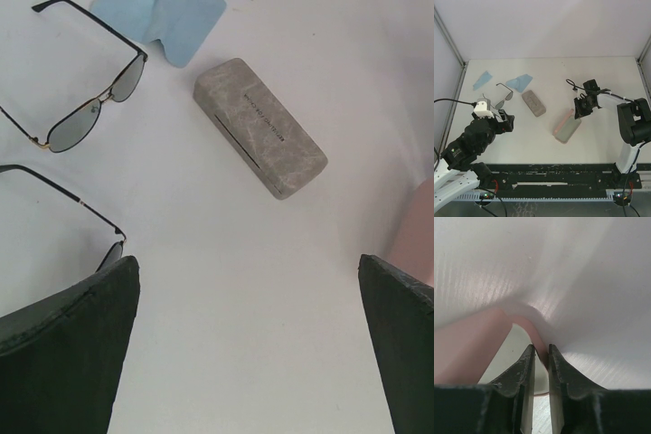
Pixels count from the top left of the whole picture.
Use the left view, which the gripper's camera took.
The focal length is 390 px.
* **object length the grey-brown case at x=258, y=127 (cm):** 16.0
* **the grey-brown case at x=258, y=127 span across (cm):** 7.1
* **viewer distance to the pink case at x=430, y=229 (cm):** 40.5
